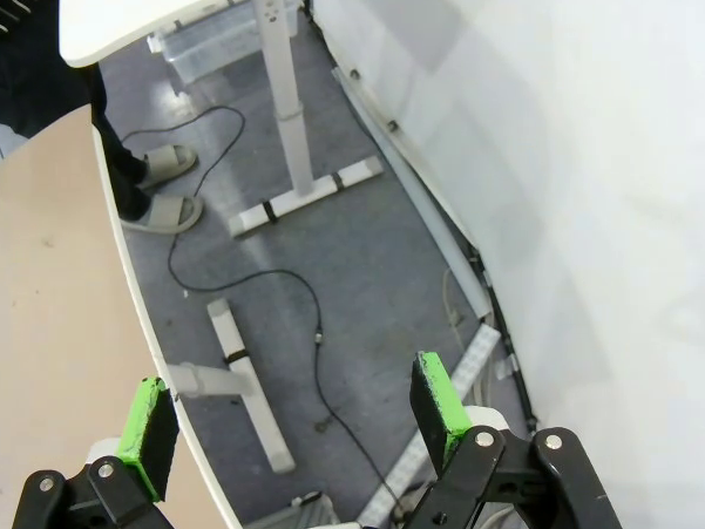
Distance from camera: which is greater, the white wall at 583,162 or the white side table at 137,15? Answer: The white wall
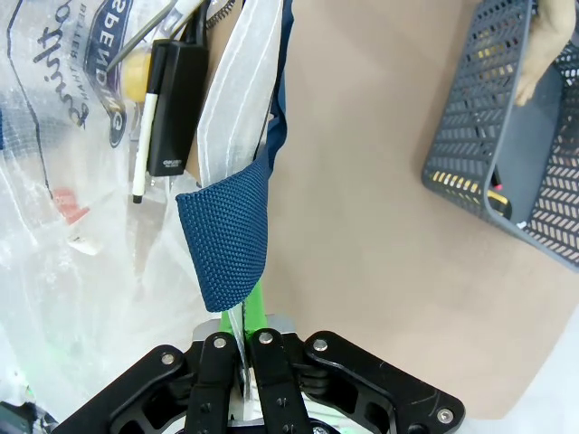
Distance from camera: which is greater, the navy handle at 227,235 or point 498,247? Answer: Point 498,247
